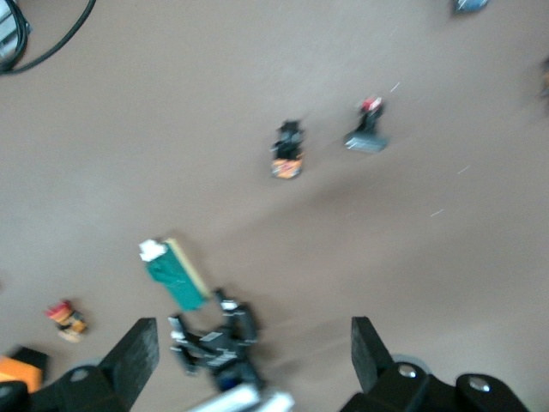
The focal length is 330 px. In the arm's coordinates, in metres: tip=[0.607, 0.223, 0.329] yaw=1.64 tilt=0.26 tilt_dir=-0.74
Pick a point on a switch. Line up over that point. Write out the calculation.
Switch: at (176, 274)
Where the gripper would land: (310, 181)
Error right in the image ≈ -0.202 m
Error up in the image ≈ -0.143 m
Image right, in the arm's axes = (cos(yaw), sin(yaw)) = (cos(1.64), sin(1.64)) = (-0.069, 0.998)
Image up, in the arm's axes = (-sin(yaw), cos(yaw)) = (-0.998, -0.069)
Move = error right × image right + error up × image up = -0.202 × (-0.069, 0.998) + (-0.143) × (-0.998, -0.069) = (0.157, -0.192) m
Target = tip + move = (0.607, 0.223) + (0.157, -0.192) = (0.764, 0.031) m
Distance to move = √(0.157² + (-0.192)²) = 0.248 m
Lined up to begin with (within 0.02 m)? 0.248 ≥ 0.02, so no
